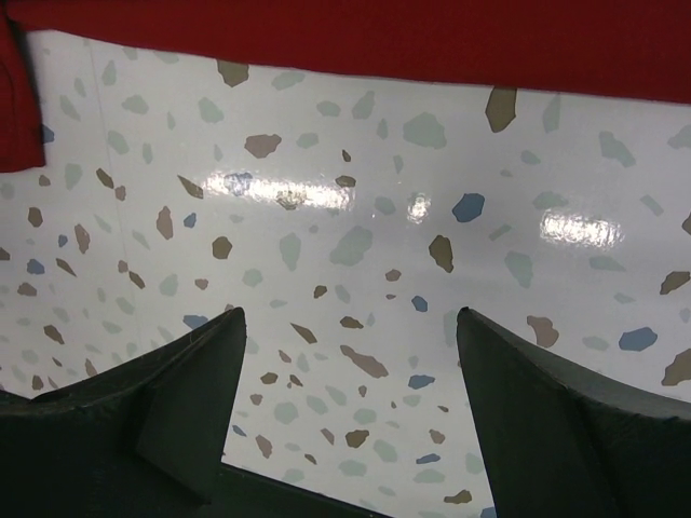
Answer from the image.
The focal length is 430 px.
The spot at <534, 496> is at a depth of 0.085 m.
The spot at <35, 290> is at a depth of 0.314 m.
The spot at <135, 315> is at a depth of 0.291 m.
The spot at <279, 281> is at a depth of 0.244 m.
